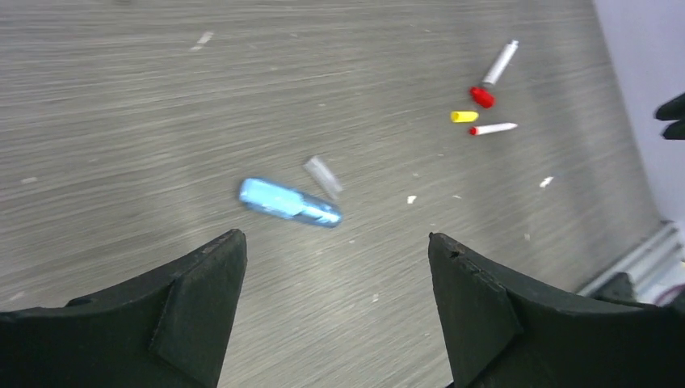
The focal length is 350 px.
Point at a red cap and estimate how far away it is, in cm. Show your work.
Position in the image: (481, 96)
Endpoints: (472, 87), (491, 106)
Span in pixels = √((491 − 472)² + (106 − 87)²) = 27 px
Real span ≈ 3.3 cm
Depth = focal length × real span ÷ span in pixels = 350 × 3.3 ÷ 27 = 42.8 cm
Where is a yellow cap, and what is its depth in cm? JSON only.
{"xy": [462, 116], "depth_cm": 40.2}
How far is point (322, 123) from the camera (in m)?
0.327
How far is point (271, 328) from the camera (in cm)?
28.0
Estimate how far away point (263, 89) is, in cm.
30.5
